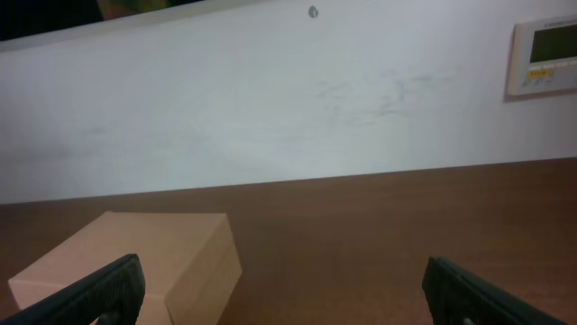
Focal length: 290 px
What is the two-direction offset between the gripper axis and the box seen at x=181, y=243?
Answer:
It's 11.9cm left and 15.1cm down.
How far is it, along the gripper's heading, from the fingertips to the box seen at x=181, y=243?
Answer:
About 19.0cm along the axis.
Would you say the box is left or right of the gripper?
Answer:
Pretty sure it's left.
